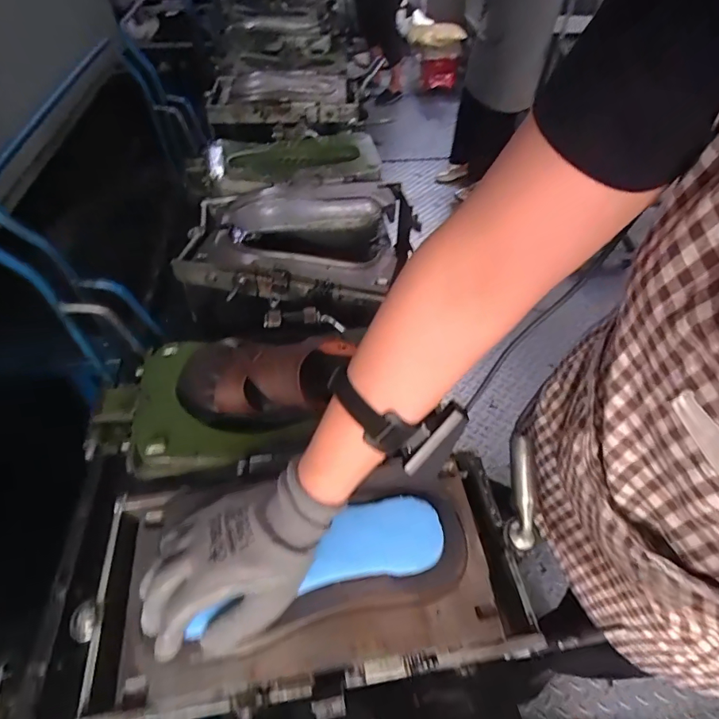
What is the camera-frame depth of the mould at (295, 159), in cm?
100.3
